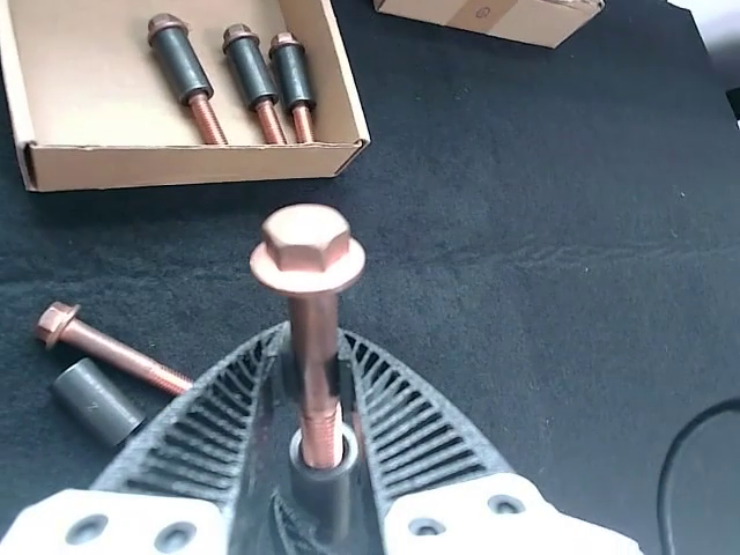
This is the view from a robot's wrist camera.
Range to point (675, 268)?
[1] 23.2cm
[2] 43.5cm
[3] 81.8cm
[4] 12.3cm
2
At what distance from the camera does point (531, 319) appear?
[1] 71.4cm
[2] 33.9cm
2
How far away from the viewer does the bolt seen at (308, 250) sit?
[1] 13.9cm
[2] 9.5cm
2
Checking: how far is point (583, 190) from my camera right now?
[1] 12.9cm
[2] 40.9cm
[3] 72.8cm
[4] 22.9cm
2
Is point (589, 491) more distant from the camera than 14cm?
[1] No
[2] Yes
2
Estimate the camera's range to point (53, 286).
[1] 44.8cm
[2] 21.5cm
2
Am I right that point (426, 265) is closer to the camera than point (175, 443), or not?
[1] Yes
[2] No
2
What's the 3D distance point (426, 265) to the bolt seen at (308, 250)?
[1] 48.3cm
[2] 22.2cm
2
